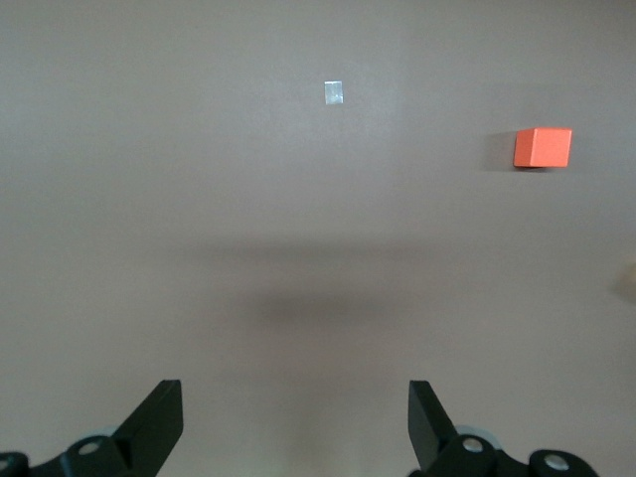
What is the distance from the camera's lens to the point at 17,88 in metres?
0.530

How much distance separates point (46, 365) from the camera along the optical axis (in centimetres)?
62.1

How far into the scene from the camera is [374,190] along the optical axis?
1.827ft

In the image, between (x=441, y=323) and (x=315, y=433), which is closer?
(x=441, y=323)

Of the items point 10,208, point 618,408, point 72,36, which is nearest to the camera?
point 72,36

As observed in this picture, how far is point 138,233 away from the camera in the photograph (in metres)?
0.573

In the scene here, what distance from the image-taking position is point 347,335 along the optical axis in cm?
60.7

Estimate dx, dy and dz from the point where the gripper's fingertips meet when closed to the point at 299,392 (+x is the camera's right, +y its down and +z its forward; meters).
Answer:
(-0.025, 0.182, 0.464)

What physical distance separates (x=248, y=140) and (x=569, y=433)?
706 millimetres

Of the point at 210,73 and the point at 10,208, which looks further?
the point at 10,208

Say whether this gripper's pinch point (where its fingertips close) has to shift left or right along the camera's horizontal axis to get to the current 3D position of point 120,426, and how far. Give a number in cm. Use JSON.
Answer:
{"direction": "left", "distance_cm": 5.1}

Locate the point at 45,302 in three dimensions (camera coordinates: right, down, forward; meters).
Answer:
(-0.432, 0.094, 0.597)

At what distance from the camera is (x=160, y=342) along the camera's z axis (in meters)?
0.611

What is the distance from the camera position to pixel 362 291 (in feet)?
1.938

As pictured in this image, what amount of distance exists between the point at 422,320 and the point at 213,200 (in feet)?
1.206

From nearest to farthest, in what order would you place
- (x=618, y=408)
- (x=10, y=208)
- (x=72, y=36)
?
(x=72, y=36), (x=10, y=208), (x=618, y=408)

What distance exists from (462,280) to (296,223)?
0.267 meters

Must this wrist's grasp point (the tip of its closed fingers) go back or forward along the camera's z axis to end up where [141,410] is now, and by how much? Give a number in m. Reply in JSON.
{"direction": "back", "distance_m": 0.041}

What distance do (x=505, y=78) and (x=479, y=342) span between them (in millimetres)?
393

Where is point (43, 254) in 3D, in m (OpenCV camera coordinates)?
(-0.423, 0.019, 0.581)

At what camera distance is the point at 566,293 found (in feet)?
1.933

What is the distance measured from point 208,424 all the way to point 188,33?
23.70 inches

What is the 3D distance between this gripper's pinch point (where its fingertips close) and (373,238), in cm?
42.3

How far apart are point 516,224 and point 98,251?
24.67 inches

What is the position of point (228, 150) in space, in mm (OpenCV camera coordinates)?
(-132, -131, 546)

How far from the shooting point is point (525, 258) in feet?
1.895

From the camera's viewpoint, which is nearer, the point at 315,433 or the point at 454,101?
the point at 454,101
